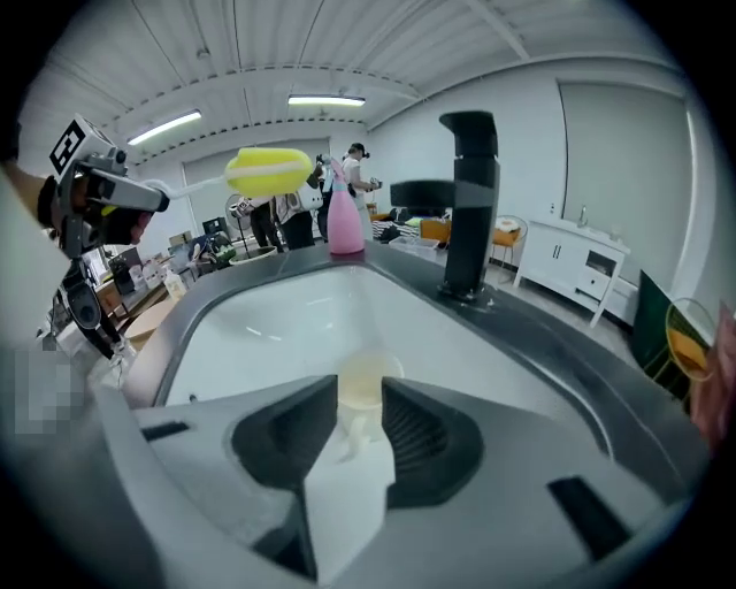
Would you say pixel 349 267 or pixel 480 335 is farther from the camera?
pixel 349 267

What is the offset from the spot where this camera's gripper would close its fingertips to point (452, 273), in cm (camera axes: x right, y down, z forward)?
(11.9, -7.7, 8.6)

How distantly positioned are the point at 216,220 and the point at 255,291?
150.22 inches

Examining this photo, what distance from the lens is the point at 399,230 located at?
287.0cm

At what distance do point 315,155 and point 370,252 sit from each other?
4.460 metres

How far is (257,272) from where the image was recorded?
35.0 cm

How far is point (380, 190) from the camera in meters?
3.876

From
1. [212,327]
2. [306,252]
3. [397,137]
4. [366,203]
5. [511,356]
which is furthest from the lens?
[366,203]

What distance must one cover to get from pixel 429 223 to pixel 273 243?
2.644m

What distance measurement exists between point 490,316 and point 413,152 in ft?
12.522

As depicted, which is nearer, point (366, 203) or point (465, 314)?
point (465, 314)

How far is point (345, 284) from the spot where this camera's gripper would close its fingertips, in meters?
0.198

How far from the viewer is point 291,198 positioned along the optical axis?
1.507 metres

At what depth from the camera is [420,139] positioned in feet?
8.000

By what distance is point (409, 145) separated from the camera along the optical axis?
8.778 ft

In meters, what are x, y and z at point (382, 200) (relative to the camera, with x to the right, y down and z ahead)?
(0.575, -2.276, 3.946)

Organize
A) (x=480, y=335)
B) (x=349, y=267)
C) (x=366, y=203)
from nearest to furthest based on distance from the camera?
1. (x=480, y=335)
2. (x=349, y=267)
3. (x=366, y=203)

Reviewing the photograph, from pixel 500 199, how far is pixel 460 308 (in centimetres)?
268.7

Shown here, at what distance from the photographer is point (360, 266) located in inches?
12.47

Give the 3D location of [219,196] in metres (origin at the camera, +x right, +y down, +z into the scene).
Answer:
(-3.075, -2.138, 2.895)

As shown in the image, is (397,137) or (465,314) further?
(397,137)

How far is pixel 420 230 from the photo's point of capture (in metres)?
2.486

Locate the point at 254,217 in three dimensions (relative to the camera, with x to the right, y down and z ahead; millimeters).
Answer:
(-1726, -1248, 2493)

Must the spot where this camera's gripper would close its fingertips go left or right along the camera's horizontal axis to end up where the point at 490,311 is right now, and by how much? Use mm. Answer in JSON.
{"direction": "right", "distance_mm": 150}

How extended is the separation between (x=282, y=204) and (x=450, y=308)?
6.144 ft

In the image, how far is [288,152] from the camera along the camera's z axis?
13.9 cm
